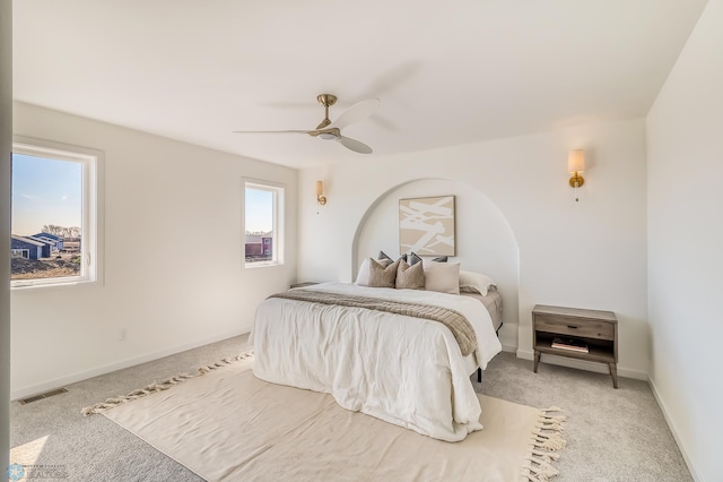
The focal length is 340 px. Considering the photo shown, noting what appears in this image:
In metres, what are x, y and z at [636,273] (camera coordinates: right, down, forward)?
(2.60, 0.30, 3.21)

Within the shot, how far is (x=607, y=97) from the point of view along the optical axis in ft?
9.00

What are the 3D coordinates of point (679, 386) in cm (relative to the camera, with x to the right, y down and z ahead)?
(206, 94, 220)

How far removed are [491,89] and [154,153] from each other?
3.43 m

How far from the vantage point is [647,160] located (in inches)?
122

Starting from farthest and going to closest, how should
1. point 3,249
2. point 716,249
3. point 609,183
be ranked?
1. point 609,183
2. point 716,249
3. point 3,249

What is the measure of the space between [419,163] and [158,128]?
298cm

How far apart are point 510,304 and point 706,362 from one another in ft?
7.14

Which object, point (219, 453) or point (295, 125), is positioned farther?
point (295, 125)

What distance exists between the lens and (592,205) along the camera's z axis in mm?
3391

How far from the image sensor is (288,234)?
5406 millimetres

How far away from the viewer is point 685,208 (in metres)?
2.07

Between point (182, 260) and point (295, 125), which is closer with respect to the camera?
point (295, 125)

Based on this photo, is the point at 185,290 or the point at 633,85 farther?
the point at 185,290

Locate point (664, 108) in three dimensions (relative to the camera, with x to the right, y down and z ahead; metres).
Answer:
(2.24, -0.98, 2.51)

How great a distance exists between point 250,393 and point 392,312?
1.39 meters

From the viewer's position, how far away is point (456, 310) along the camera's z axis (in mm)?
2686

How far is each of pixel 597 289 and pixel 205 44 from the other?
154 inches

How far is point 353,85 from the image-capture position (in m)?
2.51

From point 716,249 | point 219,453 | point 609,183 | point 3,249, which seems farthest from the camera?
point 609,183

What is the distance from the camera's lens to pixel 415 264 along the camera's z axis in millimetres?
3943

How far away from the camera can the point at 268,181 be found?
5012 mm

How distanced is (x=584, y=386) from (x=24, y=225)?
509 cm
